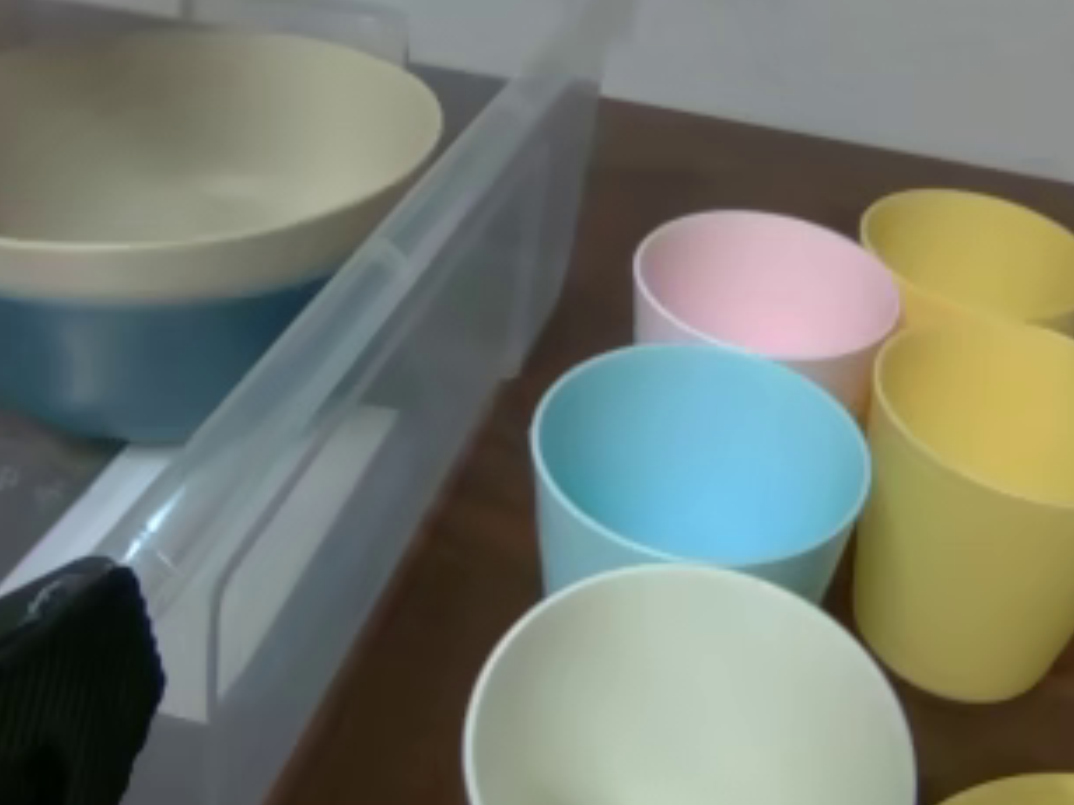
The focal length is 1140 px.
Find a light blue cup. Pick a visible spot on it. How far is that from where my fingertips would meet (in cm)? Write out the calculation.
Where the fingertips would meet: pixel (676, 667), depth ≈ 9.5 cm
Light blue cup: pixel (701, 449), depth ≈ 29.5 cm
Ahead = object depth − fingertip depth = 29.5 − 9.5 = 20.0 cm
Right of the fingertips ≈ 0.6 cm
Down from the fingertips ≈ 1.7 cm
Distance = √(ahead² + right² + down²) = √(20.0² + 0.6² + 1.7²) = 20.1 cm
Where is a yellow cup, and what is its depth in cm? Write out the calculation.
Position in the image: (1019, 428)
Edges: (999, 697), (1036, 331)
Size in the image = √((1036 − 999)² + (697 − 331)²) = 368 px
Actual size ≈ 9.8 cm
Depth = focal length × actual size / size in the image = 1140 × 9.8 / 368 = 30.4 cm
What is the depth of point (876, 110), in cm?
60.7
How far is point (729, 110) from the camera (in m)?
0.622
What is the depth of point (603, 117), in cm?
60.9
